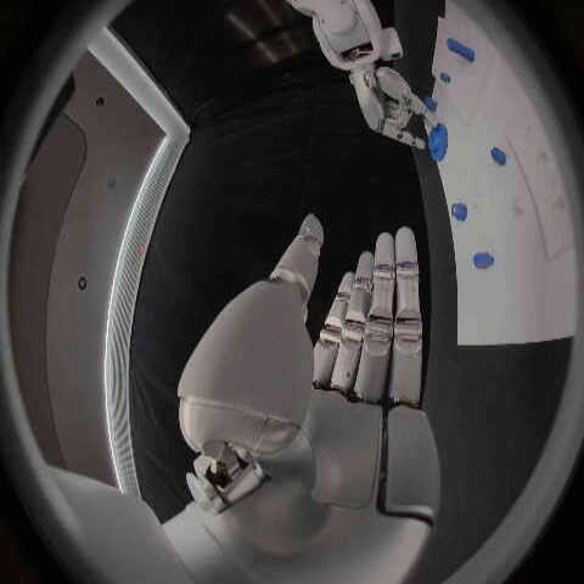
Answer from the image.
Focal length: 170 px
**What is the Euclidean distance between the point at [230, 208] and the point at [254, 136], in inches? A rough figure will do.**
I get 23 inches.

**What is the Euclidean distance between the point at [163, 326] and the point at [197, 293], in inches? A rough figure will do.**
I get 11 inches.

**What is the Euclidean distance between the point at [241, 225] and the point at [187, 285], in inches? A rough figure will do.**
I get 15 inches.

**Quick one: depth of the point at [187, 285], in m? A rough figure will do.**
The camera is 0.77 meters from the point at [187, 285].

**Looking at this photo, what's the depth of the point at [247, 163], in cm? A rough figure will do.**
93 centimeters from the camera.

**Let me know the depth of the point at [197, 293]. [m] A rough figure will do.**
Depth: 0.75 meters.

